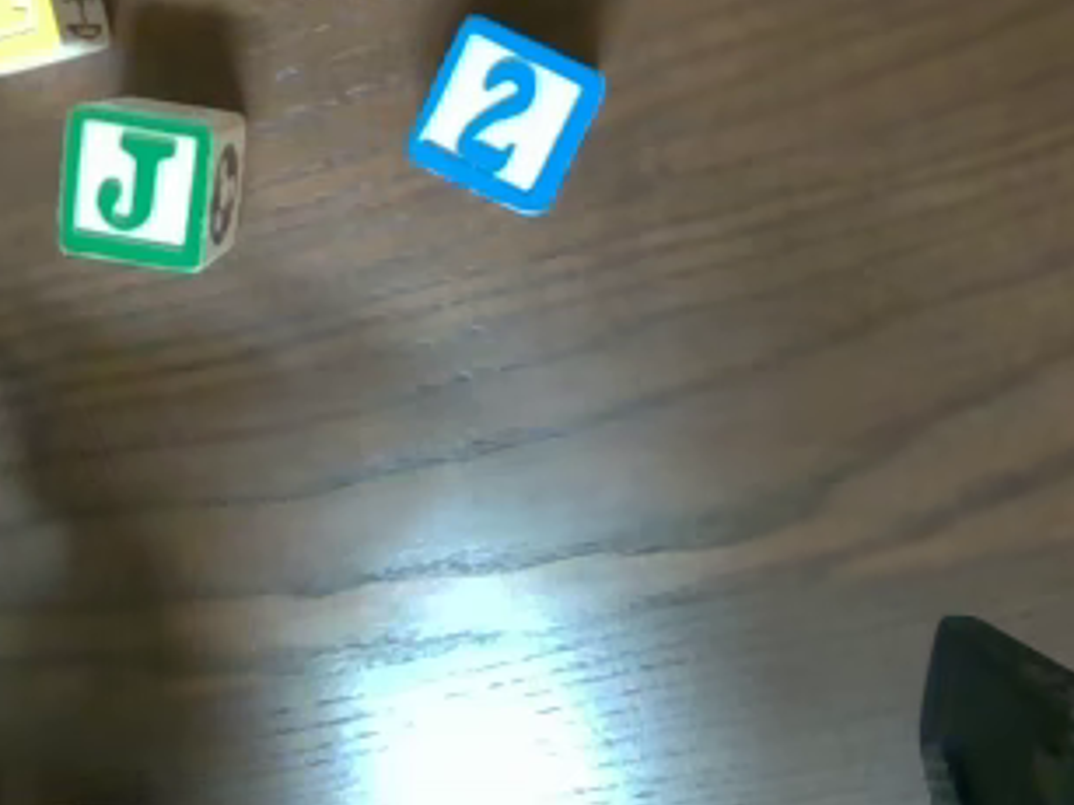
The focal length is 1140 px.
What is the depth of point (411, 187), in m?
0.251
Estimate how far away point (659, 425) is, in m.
0.258
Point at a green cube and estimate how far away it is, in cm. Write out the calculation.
Pixel: (155, 152)
Opposite edges: (143, 264), (161, 104)
Apparent size = √((161 - 143)² + (264 - 104)²) = 161 px
True size ≈ 3.2 cm
Distance from the camera = focal length × true size / apparent size = 1140 × 3.2 / 161 = 22.7 cm
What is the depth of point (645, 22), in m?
0.238
